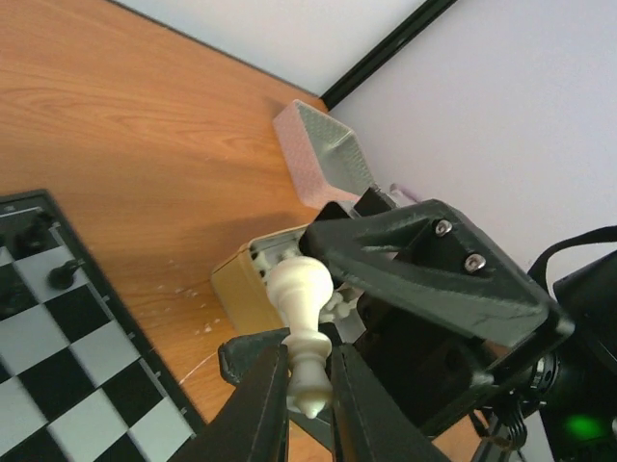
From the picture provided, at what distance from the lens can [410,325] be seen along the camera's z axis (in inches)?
6.69

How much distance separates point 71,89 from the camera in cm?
35.1

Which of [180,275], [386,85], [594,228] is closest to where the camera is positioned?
[180,275]

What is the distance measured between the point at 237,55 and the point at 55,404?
0.614 metres

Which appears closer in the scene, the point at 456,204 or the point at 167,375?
the point at 167,375

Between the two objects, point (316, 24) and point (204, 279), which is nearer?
point (204, 279)

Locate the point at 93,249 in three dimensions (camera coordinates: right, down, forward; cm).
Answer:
(-16.5, 1.4, 29.0)

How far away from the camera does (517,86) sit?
0.660 m

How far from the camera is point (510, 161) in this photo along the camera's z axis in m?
0.668

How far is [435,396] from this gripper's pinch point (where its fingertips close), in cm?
7.8

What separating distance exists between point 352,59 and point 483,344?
2.546 feet

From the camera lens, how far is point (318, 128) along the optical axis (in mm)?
663

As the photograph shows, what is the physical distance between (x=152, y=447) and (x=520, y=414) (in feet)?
0.702

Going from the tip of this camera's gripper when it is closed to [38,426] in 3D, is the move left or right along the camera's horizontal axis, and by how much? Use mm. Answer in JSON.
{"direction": "left", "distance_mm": 146}

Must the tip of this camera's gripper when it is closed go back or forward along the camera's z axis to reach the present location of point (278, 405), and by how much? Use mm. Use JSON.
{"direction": "back", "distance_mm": 30}

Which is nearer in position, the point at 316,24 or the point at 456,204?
the point at 316,24

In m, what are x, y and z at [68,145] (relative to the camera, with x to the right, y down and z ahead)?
(-0.203, -0.074, 0.320)

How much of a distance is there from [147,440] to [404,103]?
744mm

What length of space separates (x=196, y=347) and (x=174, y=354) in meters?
0.020

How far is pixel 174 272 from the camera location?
13.15 inches

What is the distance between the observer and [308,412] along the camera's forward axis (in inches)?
3.23

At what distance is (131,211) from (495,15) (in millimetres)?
715

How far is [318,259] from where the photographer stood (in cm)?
11.2

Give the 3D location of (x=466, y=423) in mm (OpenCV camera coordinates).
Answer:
(248, 295, 577)

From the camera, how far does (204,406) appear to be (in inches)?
11.49

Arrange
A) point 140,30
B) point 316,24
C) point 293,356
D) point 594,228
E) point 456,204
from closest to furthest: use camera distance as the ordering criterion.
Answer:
point 293,356 → point 140,30 → point 594,228 → point 316,24 → point 456,204

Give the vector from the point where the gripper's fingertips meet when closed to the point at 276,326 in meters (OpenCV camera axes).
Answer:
(-0.027, 0.047, 0.232)
